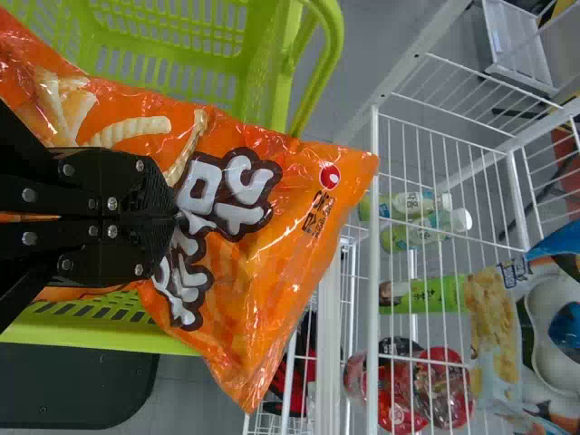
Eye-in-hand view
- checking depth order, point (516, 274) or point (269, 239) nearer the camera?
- Point (269, 239)
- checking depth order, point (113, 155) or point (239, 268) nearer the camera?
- Point (113, 155)
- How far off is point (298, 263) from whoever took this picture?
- Around 20.3 centimeters
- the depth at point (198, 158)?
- Around 19.6 centimeters
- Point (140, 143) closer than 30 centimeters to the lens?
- Yes
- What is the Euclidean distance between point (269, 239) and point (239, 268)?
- Around 2.2 centimeters
